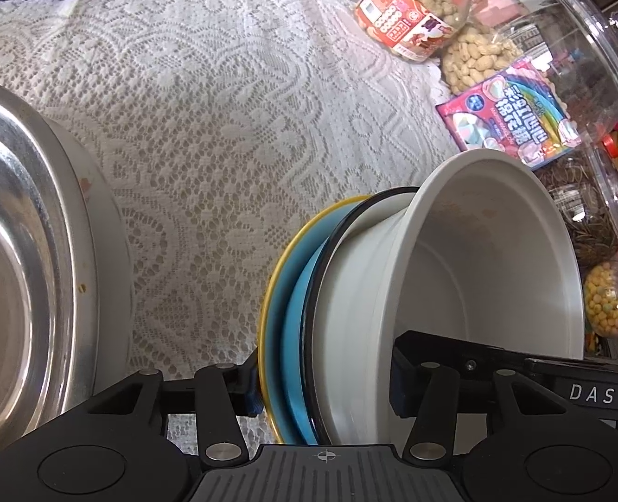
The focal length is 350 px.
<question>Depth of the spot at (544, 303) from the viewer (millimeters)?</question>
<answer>142 millimeters</answer>
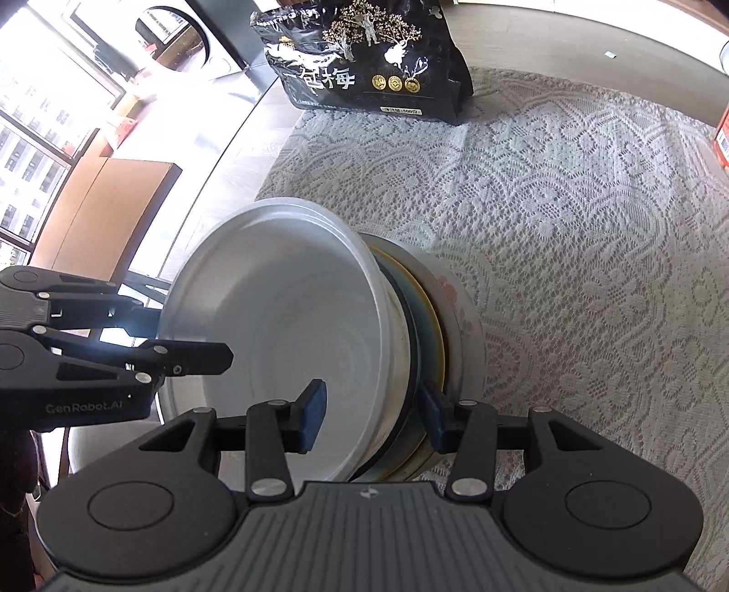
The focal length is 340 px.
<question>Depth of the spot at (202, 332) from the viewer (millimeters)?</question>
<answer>167 millimeters</answer>
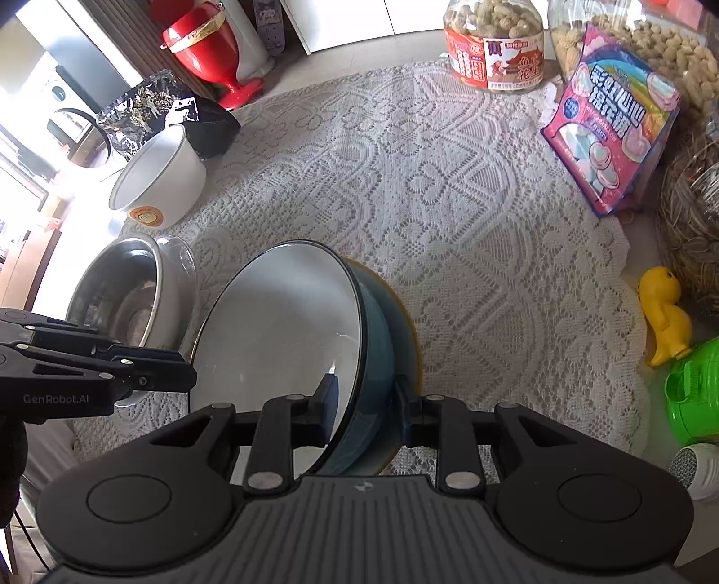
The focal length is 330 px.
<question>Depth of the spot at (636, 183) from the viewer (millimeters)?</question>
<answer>189 millimeters</answer>
